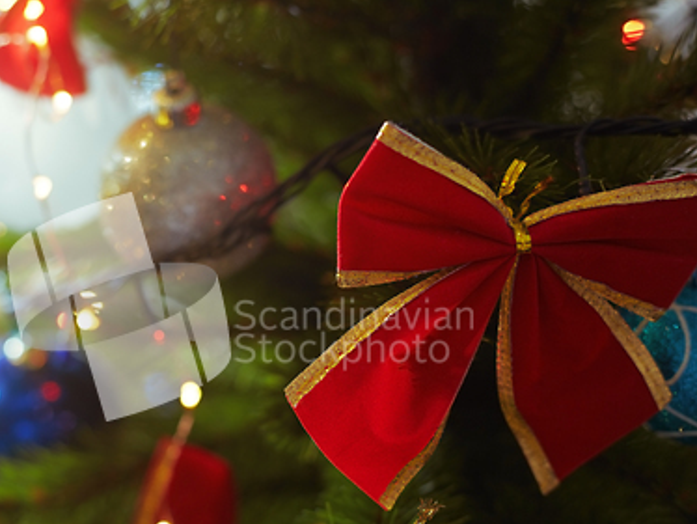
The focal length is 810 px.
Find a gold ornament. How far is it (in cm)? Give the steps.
Position in the image: (189, 174)
Endpoints: (159, 92), (226, 273)
Apparent size = √((226 − 159)² + (273 − 92)²) = 193 px
Physical size ≈ 6.2 cm
Depth = focal length × physical size / apparent size = 810 × 6.2 / 193 = 26.0 cm
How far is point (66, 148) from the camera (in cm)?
28.4
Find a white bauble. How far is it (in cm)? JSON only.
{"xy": [2, 135], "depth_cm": 28.7}
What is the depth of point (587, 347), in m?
0.218
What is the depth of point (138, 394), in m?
0.256
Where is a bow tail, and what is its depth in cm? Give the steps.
Position in the image: (397, 377)
Endpoints: (334, 463), (489, 260)
Apparent size = √((489 − 334)² + (463 − 260)²) = 255 px
Physical size ≈ 6.6 cm
Depth = focal length × physical size / apparent size = 810 × 6.6 / 255 = 21.0 cm
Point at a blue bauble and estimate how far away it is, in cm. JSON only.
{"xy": [23, 399], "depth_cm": 31.2}
